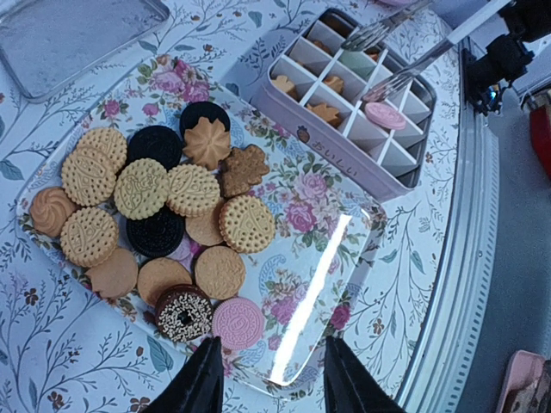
Query: Measured from the gripper fingertips, where does the pink cookie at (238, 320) sit? Use m and the camera axes x forward, y left, z up, and give x, y, z.
Result: (0.129, 0.028, -0.043)
